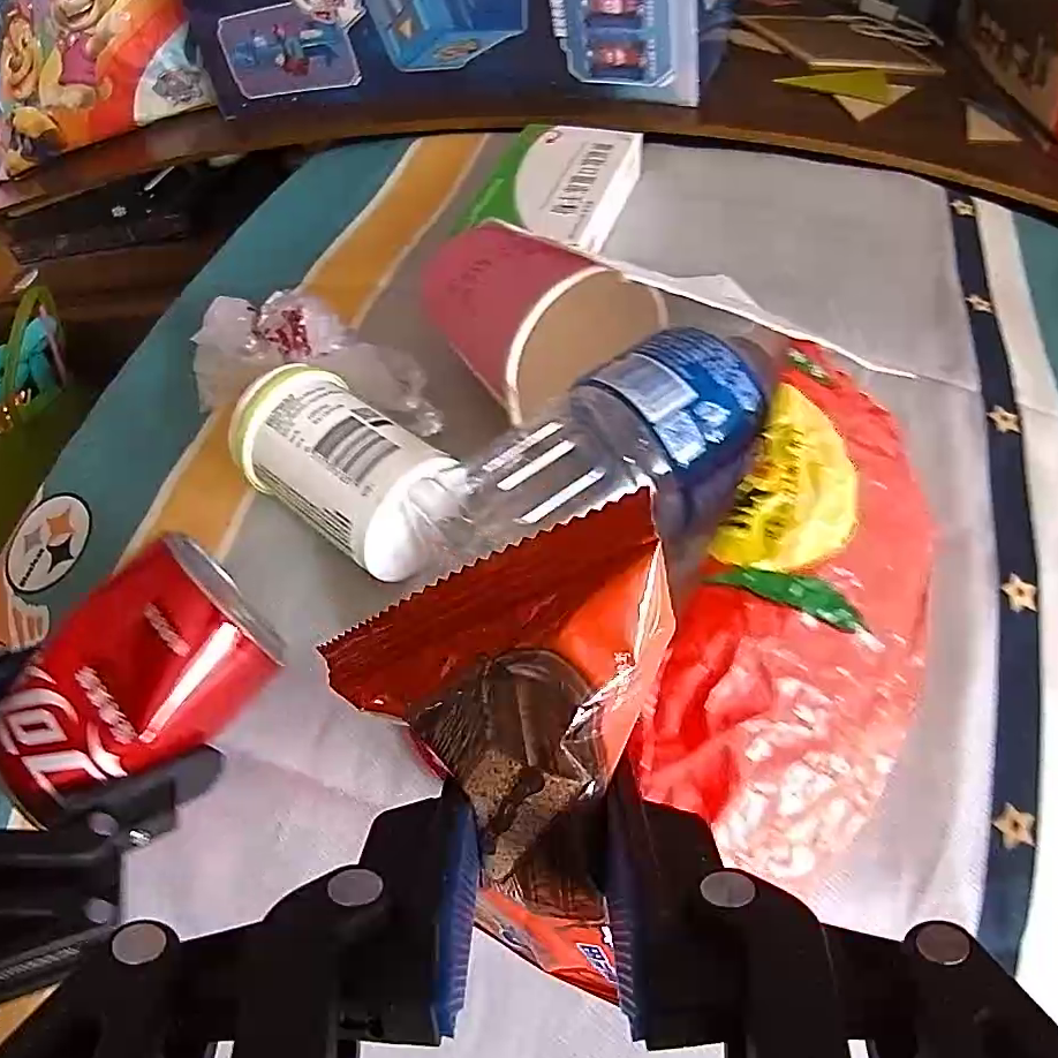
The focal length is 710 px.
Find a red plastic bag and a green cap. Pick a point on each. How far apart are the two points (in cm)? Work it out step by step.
Red plastic bag: at (792, 666), depth ≈ 17.7 cm
Green cap: at (331, 465), depth ≈ 23.0 cm
Offset in the image plane ≈ 15.0 cm
Depth offset = 23.0 − 17.7 = 5.3 cm
Straight-line distance = √(offset in the image plane² + depth offset²) = √(15.0² + 5.3²) = 15.9 cm
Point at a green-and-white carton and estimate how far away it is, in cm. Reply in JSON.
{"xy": [568, 182], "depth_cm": 33.1}
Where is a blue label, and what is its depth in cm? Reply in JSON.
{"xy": [696, 398], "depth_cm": 21.1}
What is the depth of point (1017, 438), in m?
0.259
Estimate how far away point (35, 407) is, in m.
0.672
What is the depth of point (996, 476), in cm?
25.1
